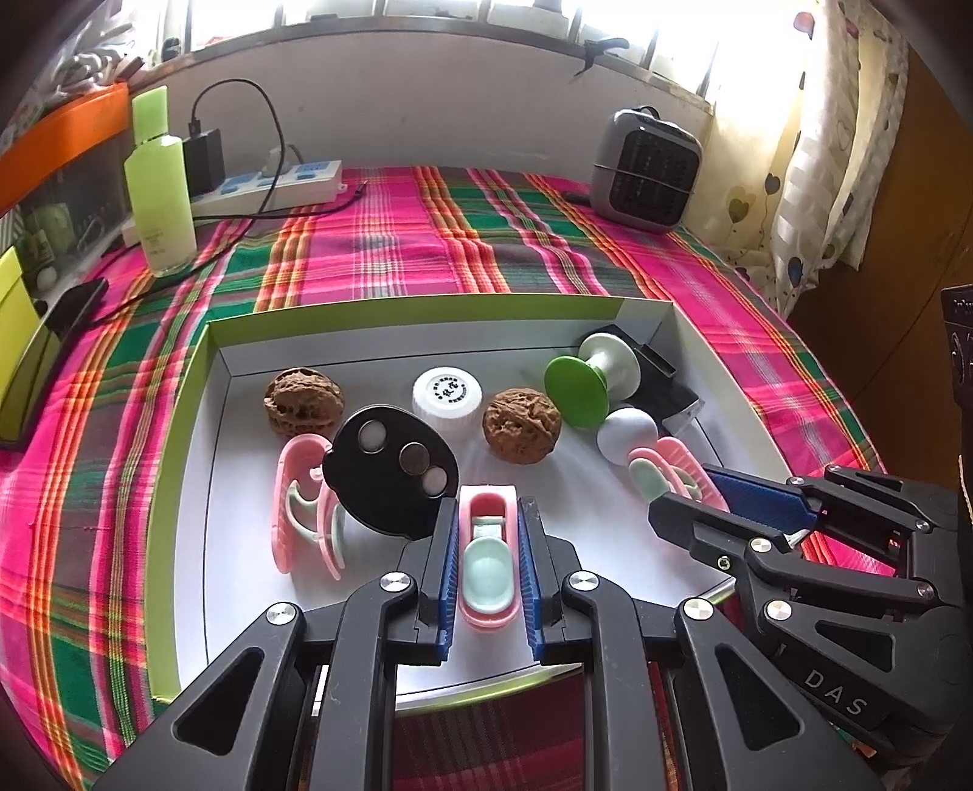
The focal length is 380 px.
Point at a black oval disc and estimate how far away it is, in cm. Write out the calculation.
Position in the image: (390, 468)
Edge pixels: (361, 522), (421, 419)
Size in the image = √((421 − 361)² + (522 − 419)²) = 119 px
True size ≈ 3.9 cm
Distance = focal length × true size / size in the image = 380 × 3.9 / 119 = 12.5 cm
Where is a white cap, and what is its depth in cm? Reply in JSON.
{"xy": [448, 395], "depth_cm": 14.2}
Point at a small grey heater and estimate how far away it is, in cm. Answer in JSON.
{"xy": [647, 169], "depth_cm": 30.0}
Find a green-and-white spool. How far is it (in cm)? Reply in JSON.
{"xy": [585, 384], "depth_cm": 14.8}
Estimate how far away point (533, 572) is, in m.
0.08
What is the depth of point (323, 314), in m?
0.14
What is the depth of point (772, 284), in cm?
49.7
